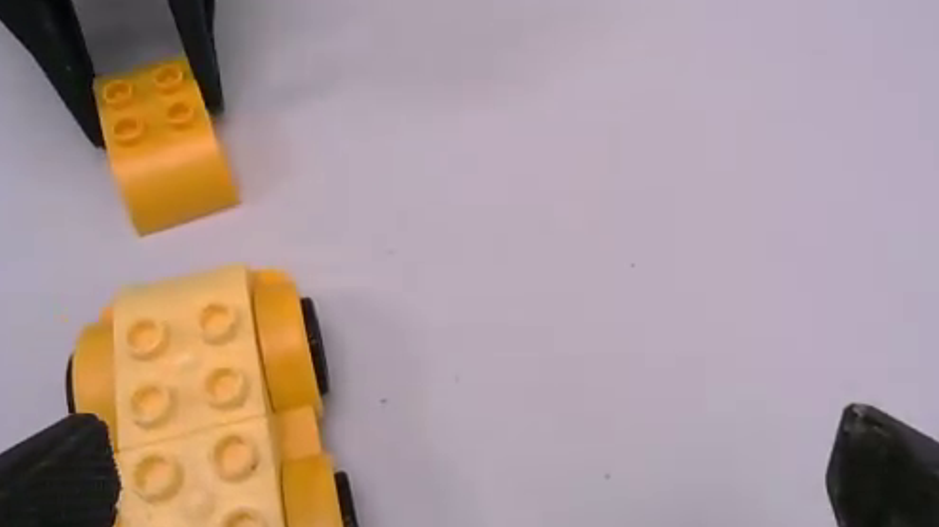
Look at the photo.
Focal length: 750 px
In this wrist-cam shot, is the held block on the left or the right side of the fingers? Return JSON.
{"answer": "left"}

30 cm forward along the gripper axis — would that still leave it short of the held block? Return JSON.
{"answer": false}

